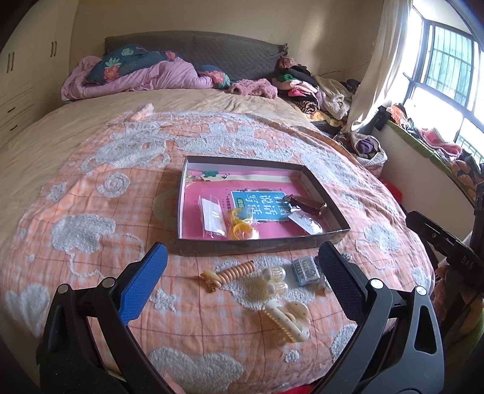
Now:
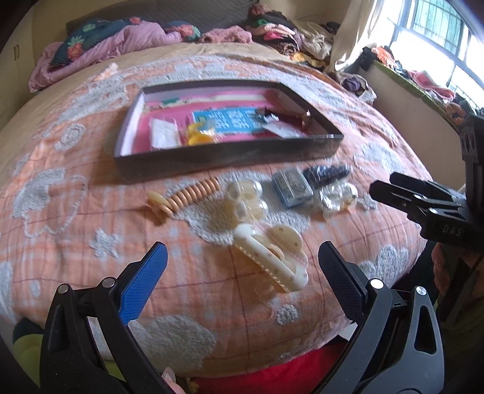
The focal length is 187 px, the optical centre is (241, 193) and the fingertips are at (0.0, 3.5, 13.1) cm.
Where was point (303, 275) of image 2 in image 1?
[306, 332]
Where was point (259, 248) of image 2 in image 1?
[281, 315]
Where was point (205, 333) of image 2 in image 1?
[237, 365]
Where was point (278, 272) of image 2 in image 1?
[291, 330]
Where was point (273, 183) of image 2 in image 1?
[292, 266]
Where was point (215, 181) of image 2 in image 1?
[252, 264]
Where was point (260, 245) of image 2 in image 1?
[281, 314]
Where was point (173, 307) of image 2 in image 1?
[217, 348]
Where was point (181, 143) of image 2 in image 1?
[225, 227]
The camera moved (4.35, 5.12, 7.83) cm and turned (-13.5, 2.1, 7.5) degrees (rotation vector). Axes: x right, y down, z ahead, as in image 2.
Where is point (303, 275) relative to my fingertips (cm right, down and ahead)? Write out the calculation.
In image 1: (306, 332)
Lens distortion: too large to triangulate
Estimated depth ≈ 13.6 cm
Right of the camera ≈ 5.0 cm
Down from the camera ≈ 6.6 cm
From the fingertips = (right, down, depth) - fingertips = (5.0, 6.6, 13.6) - (0.0, 3.5, 13.1) = (5.0, 3.1, 0.5) cm
Is that point where the fingertips would close? no
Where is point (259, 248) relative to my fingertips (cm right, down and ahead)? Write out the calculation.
In image 1: (281, 315)
Lens distortion: too large to triangulate
Estimated depth ≈ 14.4 cm
Right of the camera ≈ 1.4 cm
Down from the camera ≈ 4.4 cm
From the fingertips = (right, down, depth) - fingertips = (1.4, 4.4, 14.4) - (0.0, 3.5, 13.1) = (1.4, 0.9, 1.3) cm
Is that point where the fingertips would close? maybe
